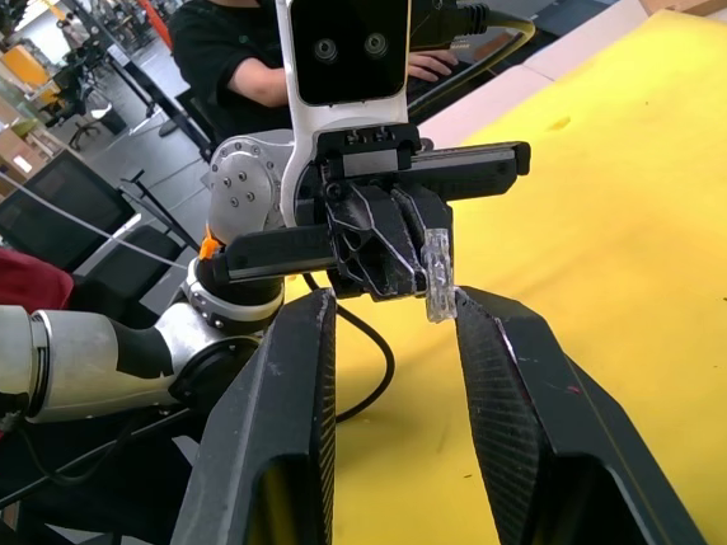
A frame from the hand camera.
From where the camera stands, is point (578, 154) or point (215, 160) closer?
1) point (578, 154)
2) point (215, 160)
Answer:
2)
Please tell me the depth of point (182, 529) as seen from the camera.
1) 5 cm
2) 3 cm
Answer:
1)
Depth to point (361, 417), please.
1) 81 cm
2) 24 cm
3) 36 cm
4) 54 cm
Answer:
3)
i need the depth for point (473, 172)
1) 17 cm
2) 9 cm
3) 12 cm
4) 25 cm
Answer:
1)
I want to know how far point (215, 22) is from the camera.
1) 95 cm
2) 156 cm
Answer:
1)
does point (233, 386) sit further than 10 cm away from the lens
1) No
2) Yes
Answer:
1)
